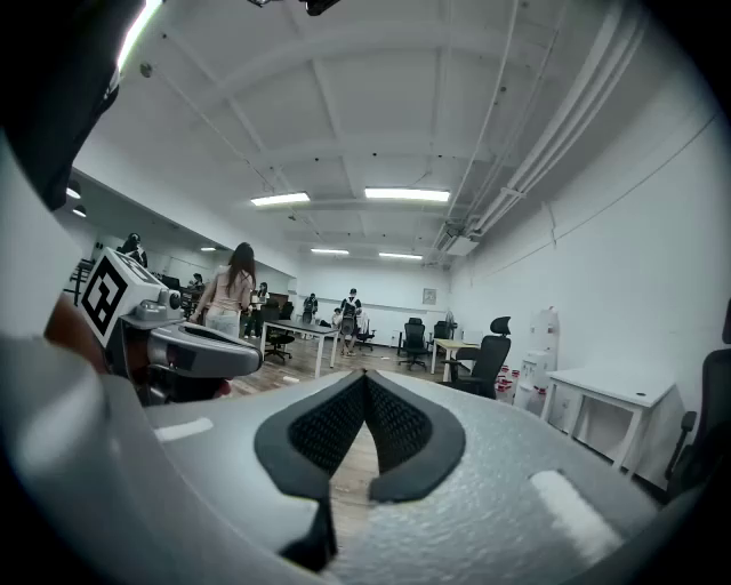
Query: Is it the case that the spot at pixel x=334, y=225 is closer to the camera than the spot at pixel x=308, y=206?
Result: No.
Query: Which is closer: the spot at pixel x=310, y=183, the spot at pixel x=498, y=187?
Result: The spot at pixel x=498, y=187.
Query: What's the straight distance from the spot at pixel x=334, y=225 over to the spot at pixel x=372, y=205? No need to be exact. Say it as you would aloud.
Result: One hundred sixty-three centimetres.
